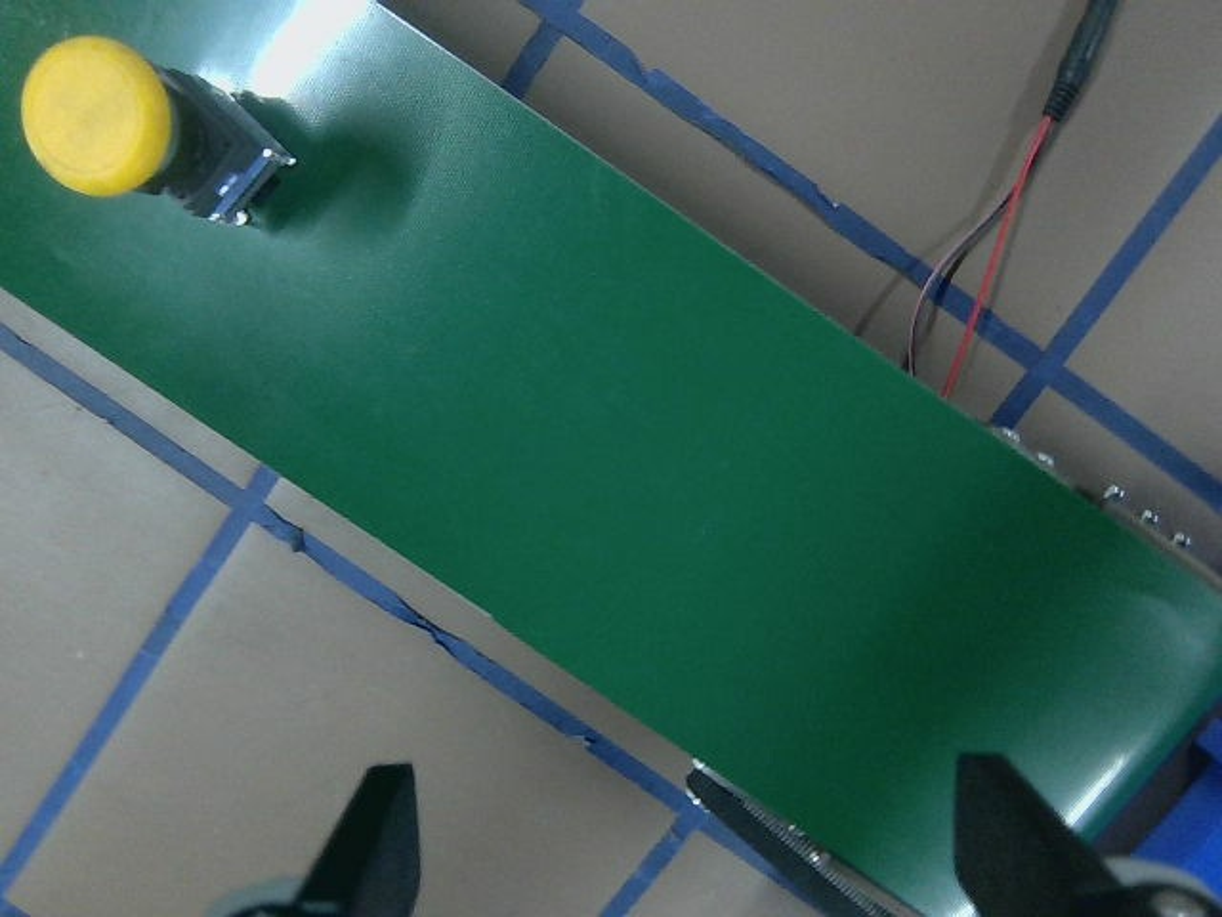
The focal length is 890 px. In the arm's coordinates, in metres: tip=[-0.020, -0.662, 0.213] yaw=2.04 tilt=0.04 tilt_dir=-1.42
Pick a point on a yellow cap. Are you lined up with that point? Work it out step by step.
Yellow cap: at (96, 100)
Going straight down, the gripper lands at: (668, 586)
Gap right in the image ≈ -0.157 m
Gap up in the image ≈ 0.152 m
Image right, in the arm's axes = (cos(yaw), sin(yaw)) = (cos(2.04), sin(2.04)) = (-0.452, 0.892)
Image up, in the arm's axes = (-sin(yaw), cos(yaw)) = (-0.892, -0.452)
Move = gap right × image right + gap up × image up = -0.157 × (-0.452, 0.892) + 0.152 × (-0.892, -0.452) = (-0.065, -0.209) m
Goal = tip + move = (-0.020, -0.662) + (-0.065, -0.209) = (-0.085, -0.871) m
Distance to move = √((-0.065)² + (-0.209)²) = 0.219 m
Lined up (within 0.02 m)? 0.219 ≥ 0.02, so no
